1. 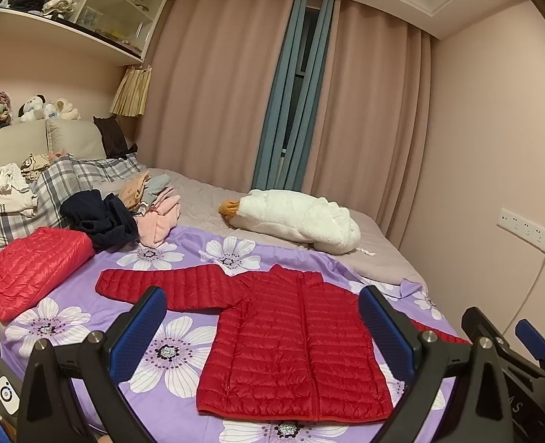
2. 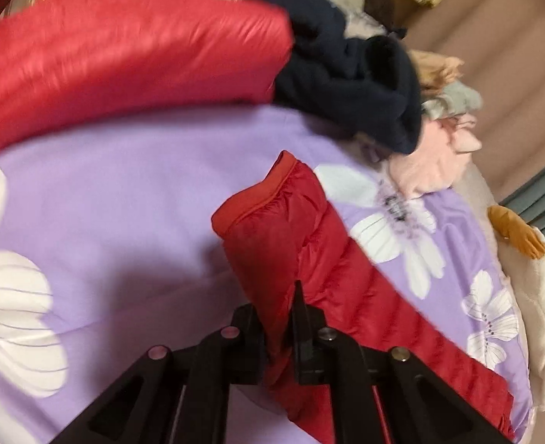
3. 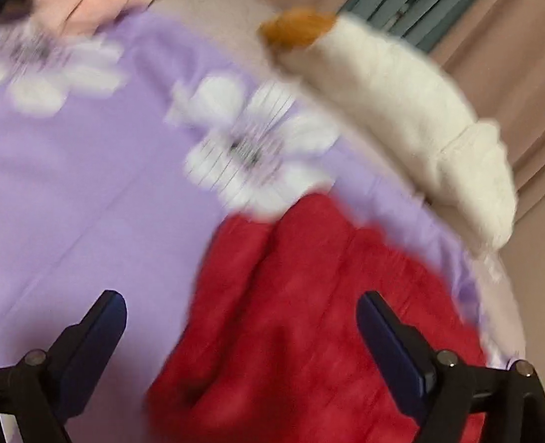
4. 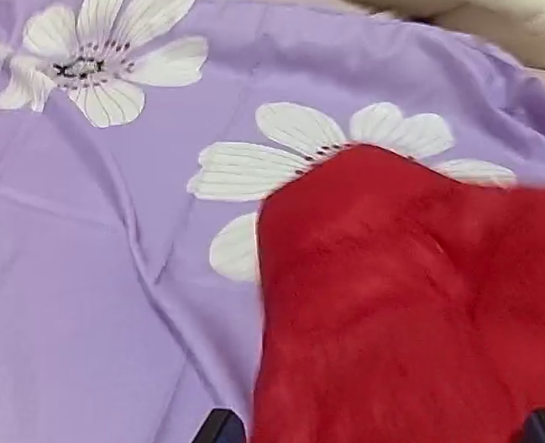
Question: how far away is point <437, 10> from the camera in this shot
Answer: 50.9cm.

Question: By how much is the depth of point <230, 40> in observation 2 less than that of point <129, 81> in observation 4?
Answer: 27.7cm.

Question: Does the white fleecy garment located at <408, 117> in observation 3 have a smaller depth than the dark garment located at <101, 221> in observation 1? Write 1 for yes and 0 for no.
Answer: 1

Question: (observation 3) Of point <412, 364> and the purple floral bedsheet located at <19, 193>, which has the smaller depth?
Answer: Point <412, 364>.

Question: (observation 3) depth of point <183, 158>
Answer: 30.2cm.

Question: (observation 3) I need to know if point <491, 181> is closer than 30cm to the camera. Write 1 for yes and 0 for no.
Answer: 0

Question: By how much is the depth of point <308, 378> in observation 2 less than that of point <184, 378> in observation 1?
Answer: 25.5cm.

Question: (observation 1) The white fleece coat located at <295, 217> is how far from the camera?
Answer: 88.1cm.

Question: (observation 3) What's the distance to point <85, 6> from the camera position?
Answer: 26.1cm.

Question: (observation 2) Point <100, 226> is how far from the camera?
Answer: 13.8cm.

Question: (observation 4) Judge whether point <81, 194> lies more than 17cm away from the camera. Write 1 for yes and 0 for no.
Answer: 1

